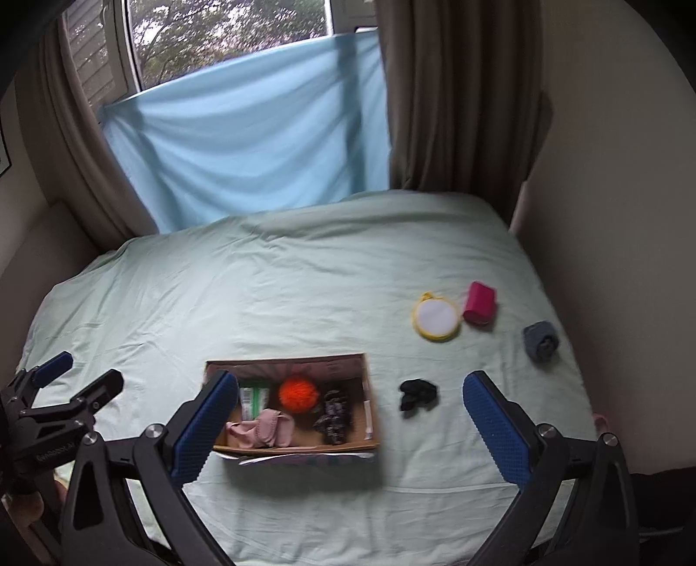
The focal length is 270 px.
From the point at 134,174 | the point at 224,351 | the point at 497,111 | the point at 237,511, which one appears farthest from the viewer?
the point at 134,174

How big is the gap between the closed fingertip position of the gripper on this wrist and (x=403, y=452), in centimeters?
39.4

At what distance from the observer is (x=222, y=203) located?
3.568 feet

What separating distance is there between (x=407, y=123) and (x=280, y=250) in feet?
1.82

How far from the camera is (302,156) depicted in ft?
3.18

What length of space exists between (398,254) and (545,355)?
459mm

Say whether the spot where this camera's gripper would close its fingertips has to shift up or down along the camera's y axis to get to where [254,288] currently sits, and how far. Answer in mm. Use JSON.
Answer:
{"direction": "up", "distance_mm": 60}

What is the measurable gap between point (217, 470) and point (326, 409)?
27.1cm

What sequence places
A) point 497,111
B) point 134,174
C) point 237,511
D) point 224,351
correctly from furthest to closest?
point 134,174, point 497,111, point 224,351, point 237,511

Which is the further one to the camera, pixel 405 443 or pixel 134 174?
pixel 134 174

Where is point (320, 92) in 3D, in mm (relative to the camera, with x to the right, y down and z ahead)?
(-93, -743, 768)

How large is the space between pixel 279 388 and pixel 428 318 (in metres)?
0.35

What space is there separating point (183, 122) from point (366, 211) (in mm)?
852

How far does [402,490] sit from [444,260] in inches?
22.16

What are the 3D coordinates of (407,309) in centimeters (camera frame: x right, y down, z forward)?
(14.3, 3.0, 61.3)

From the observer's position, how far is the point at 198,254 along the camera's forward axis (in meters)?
0.83

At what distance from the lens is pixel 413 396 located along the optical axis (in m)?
0.46

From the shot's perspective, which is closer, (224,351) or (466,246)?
(224,351)

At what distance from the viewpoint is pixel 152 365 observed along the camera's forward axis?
22.35 inches

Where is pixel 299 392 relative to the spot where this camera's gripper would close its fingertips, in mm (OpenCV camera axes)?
(-86, 137, 327)

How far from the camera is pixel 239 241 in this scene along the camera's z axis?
0.83 meters

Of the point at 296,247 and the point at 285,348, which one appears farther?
the point at 296,247

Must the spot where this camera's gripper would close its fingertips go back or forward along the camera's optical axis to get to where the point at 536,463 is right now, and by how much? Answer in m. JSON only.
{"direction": "back", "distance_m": 0.078}

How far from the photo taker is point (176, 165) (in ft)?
2.98

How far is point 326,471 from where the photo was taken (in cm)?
41.0

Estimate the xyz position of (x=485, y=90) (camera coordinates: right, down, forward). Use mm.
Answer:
(468, -692, 604)

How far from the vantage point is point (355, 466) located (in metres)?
0.41
